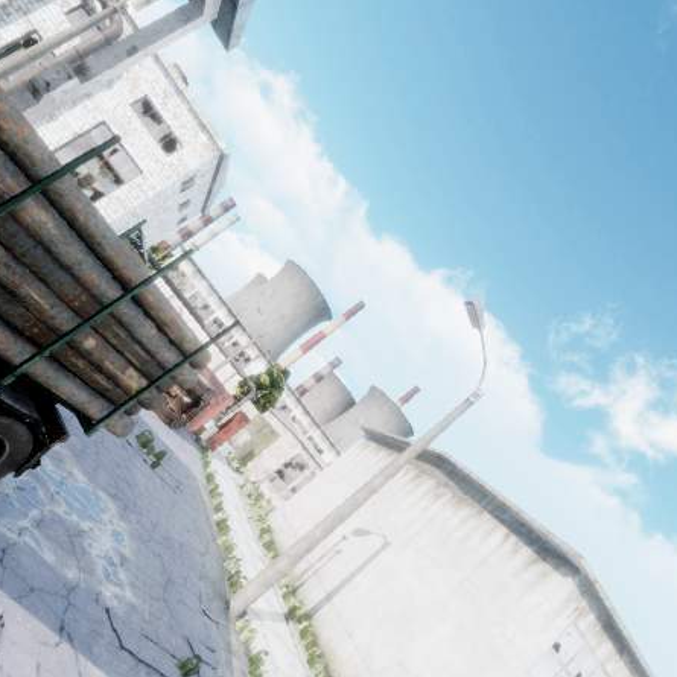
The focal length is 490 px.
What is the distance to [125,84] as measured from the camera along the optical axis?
86.6 feet

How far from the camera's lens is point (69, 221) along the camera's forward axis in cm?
521

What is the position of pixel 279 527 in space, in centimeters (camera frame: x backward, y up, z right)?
(-2533, -1023, -316)

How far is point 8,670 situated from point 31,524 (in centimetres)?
276

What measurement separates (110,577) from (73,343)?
15.2 ft

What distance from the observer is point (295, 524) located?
2460 centimetres

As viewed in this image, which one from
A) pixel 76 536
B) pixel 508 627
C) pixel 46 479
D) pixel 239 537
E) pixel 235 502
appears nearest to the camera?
pixel 76 536

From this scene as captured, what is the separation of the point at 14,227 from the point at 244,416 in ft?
87.8

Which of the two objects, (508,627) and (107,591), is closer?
(107,591)

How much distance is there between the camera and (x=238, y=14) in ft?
33.0

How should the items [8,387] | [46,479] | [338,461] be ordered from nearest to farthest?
[8,387] < [46,479] < [338,461]

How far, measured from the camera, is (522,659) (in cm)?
1280

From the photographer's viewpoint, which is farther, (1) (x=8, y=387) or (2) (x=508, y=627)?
(2) (x=508, y=627)

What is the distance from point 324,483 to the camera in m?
26.6

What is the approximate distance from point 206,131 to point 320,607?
24.3 meters

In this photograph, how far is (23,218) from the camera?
16.1 feet

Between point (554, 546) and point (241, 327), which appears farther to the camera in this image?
point (241, 327)

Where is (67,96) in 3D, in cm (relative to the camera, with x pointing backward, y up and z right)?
(-965, 435, -494)

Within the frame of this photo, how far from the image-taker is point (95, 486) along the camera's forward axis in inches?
412

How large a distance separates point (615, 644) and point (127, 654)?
1461 centimetres

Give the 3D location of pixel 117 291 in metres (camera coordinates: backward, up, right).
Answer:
(-5.93, 0.51, -2.58)

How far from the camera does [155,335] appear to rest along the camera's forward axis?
6.58 metres

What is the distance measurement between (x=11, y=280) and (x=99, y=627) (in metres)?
5.01
